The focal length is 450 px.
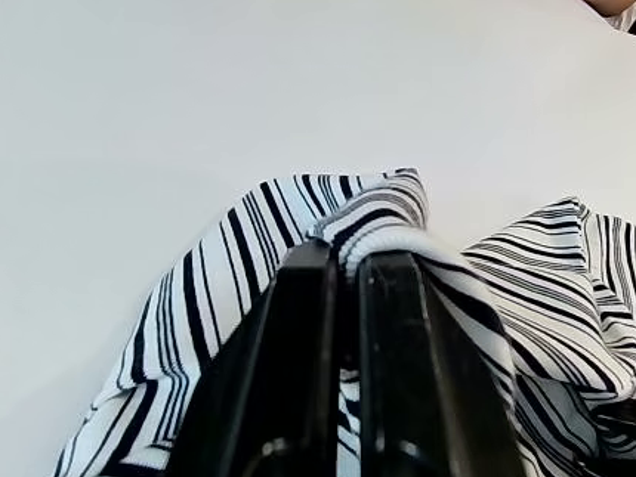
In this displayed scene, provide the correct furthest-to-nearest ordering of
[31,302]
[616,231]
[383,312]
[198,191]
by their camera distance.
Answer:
[616,231], [198,191], [31,302], [383,312]

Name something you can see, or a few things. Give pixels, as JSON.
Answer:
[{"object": "striped cloth", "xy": [553, 275]}]

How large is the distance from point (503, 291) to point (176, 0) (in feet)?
0.905

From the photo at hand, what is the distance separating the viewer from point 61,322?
0.552 ft

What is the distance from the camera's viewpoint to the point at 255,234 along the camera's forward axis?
194mm

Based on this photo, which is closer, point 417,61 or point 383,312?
point 383,312

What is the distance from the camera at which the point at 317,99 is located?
0.289 metres

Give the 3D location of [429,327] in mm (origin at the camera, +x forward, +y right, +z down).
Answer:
(64, 16, 13)

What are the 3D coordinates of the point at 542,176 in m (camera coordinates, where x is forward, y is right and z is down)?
(0.319, 0.168, -0.047)

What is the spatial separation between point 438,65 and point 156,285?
0.300m

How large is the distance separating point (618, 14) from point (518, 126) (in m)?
0.509

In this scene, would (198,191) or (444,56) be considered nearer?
(198,191)

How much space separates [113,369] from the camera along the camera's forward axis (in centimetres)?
16.2

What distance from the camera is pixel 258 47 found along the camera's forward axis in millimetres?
301

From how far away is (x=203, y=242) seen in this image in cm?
19.5

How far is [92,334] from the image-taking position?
0.168 meters

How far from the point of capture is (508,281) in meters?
0.228
